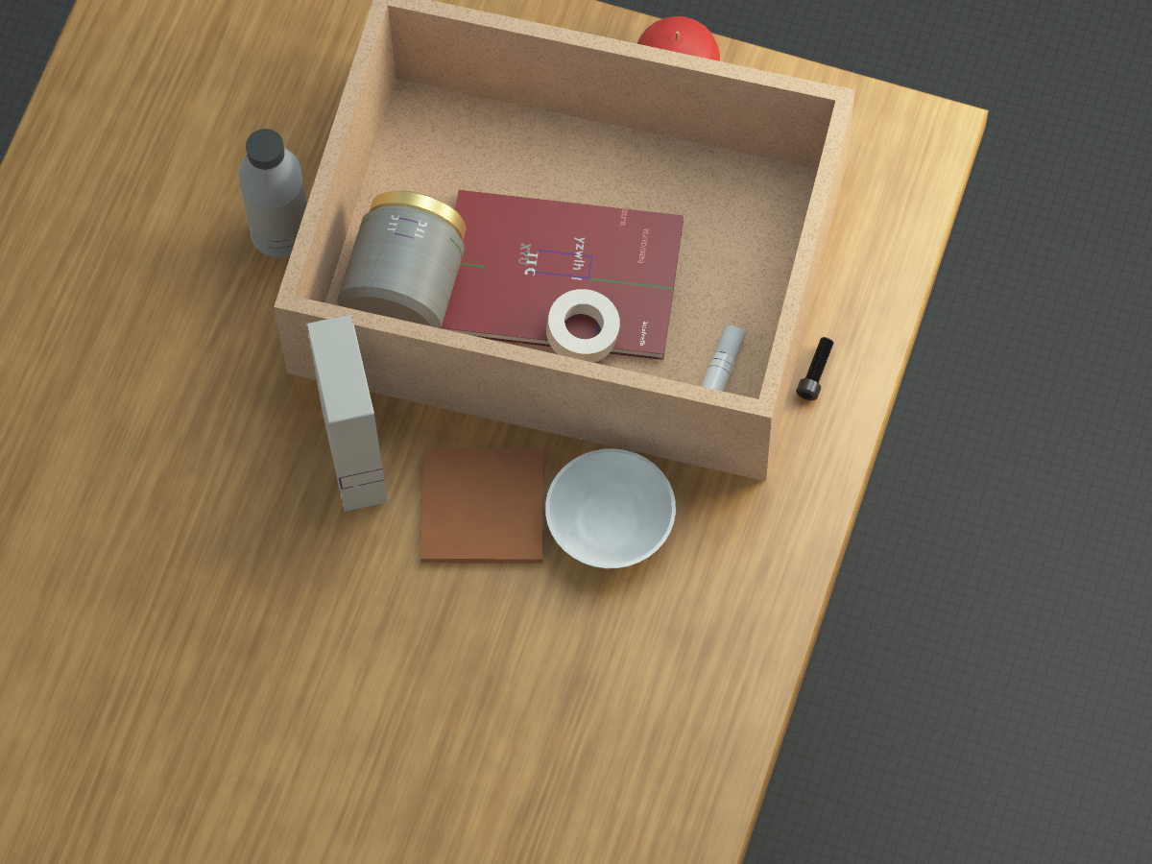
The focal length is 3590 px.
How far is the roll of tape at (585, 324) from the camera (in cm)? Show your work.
Physical size ≈ 5.7 cm
Edges: (548, 316), (617, 332)
Apparent size = √((617 - 548)² + (332 - 316)²) = 71 px
Distance from the camera = focal length × physical size / apparent size = 3590 × 5.7 / 71 = 288.2 cm
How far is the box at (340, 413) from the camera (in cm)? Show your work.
Physical size ≈ 3.7 cm
Edges: (323, 417), (371, 407)
Apparent size = √((371 - 323)² + (417 - 407)²) = 49 px
Distance from the camera = focal length × physical size / apparent size = 3590 × 3.7 / 49 = 271.1 cm
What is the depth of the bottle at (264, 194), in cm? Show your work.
Physical size ≈ 4.9 cm
Edges: (243, 199), (303, 187)
Apparent size = √((303 - 243)² + (199 - 187)²) = 61 px
Distance from the camera = focal length × physical size / apparent size = 3590 × 4.9 / 61 = 288.4 cm
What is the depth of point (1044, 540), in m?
3.59
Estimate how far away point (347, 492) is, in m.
2.84
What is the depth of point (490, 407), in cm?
288.3
